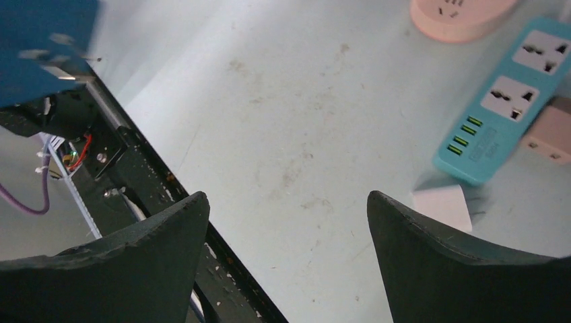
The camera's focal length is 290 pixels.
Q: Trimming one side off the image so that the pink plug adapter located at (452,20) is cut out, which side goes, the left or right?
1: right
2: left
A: 1
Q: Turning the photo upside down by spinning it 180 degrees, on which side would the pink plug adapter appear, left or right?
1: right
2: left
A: 2
